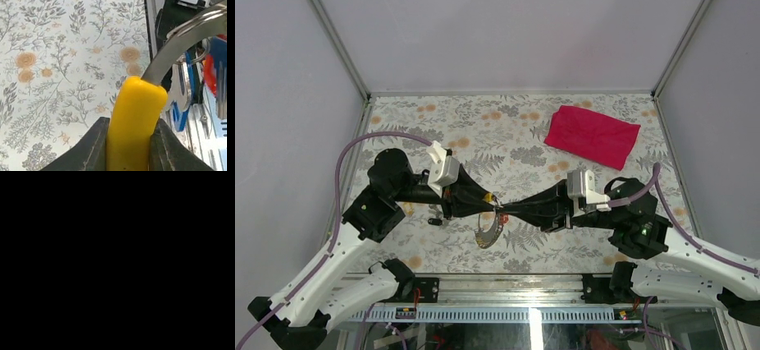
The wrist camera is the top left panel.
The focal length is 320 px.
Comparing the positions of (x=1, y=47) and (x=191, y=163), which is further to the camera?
(x=1, y=47)

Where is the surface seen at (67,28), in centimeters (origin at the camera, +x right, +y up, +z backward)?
(-9.5, 11.9, -68.8)

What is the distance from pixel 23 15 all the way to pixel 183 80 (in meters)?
0.408

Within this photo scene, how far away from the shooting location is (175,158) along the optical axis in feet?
0.304

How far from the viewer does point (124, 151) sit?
117 mm

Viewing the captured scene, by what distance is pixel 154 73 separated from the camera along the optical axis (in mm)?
106

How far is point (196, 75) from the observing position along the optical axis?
1.931 feet

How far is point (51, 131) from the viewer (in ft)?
1.777

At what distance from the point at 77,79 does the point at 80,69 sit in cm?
2.5

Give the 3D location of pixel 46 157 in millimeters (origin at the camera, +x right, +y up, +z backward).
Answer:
(-105, -112, -515)

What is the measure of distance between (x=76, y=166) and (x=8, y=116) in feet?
1.653

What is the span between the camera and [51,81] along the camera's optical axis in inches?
23.80

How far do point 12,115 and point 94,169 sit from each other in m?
0.494

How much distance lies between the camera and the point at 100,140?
11.5 cm

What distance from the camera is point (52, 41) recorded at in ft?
2.194

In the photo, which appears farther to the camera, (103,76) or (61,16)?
(61,16)

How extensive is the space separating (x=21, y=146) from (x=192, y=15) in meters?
0.340

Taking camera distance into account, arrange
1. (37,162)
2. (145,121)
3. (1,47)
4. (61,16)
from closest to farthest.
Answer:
(145,121)
(37,162)
(1,47)
(61,16)

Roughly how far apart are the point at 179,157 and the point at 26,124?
1.602 ft

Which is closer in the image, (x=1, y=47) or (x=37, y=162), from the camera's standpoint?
(x=37, y=162)

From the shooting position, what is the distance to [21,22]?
70.7 centimetres

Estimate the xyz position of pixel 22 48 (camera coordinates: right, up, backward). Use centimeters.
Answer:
(-18.0, 7.3, -65.8)

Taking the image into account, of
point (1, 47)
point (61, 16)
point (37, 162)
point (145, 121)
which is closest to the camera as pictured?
point (145, 121)
